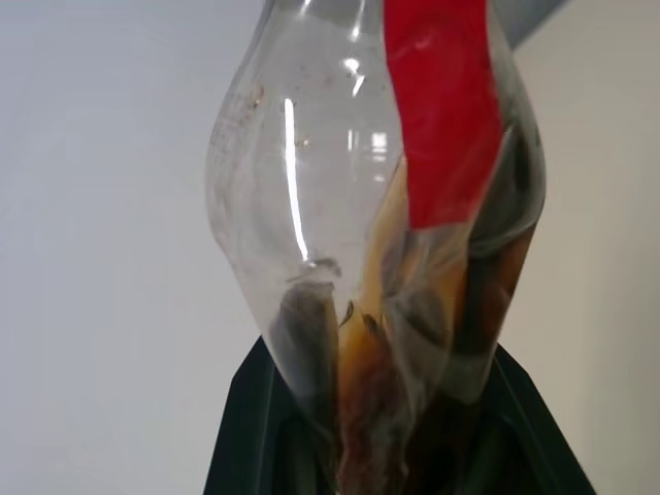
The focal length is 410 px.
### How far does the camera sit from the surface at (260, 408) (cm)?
6 cm.

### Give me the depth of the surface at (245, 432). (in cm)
Depth: 6 cm.

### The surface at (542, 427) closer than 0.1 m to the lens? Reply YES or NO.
YES

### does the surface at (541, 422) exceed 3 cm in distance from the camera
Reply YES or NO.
YES

